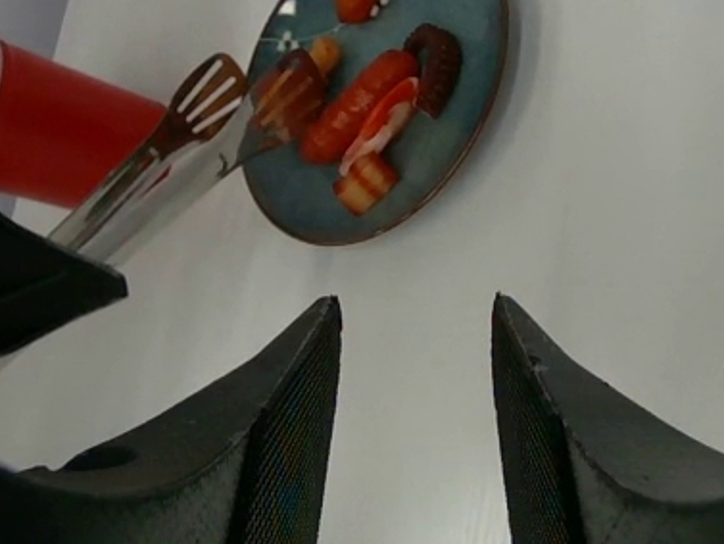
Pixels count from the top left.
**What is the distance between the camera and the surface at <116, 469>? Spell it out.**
Seven centimetres

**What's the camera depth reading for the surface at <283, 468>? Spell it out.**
Nine centimetres

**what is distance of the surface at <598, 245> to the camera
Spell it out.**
Thirty-five centimetres

